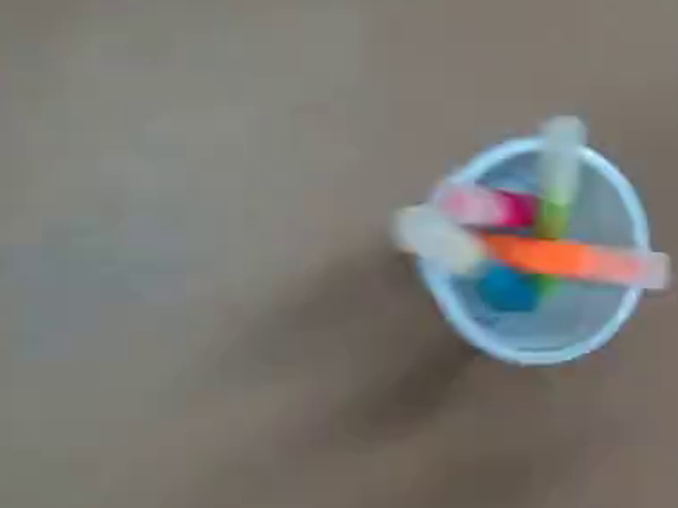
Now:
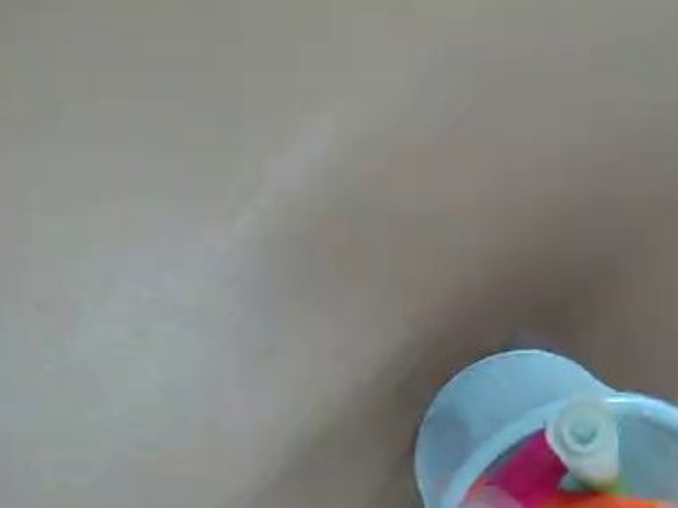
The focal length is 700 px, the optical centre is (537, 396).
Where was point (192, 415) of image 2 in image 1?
[272, 127]
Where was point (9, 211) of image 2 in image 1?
out of view
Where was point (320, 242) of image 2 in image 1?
[400, 37]
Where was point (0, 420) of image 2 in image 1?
[136, 79]
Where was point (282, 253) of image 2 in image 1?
[372, 35]
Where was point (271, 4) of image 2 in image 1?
out of view
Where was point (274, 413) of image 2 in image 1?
[331, 148]
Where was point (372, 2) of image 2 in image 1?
out of view
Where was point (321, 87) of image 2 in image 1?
out of view
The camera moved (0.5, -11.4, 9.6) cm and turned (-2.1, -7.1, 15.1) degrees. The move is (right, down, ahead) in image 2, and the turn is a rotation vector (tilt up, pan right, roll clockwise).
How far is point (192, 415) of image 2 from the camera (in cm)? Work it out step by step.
Match in image 1: (272, 127)
Lens distortion: small
With the camera's turn undone = (272, 127) rotated by (2.1, 7.1, -15.1) degrees = (302, 175)
Disparity in y = 175 − 415 = -240 px
Pixels from centre = 175 − 396 = -221 px
Depth = (focal length × move down − pixels from centre × move ahead) ÷ disparity = (700 × (-11.4) − (-221) × 9.6) ÷ (-240) = (-7980 − (-2121.6)) ÷ (-240) = -5858.4 ÷ (-240) = 24.4 cm
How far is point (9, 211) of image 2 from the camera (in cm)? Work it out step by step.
Match in image 1: out of view, so can't triangulate
Depth by eye ≈ 21.4 cm
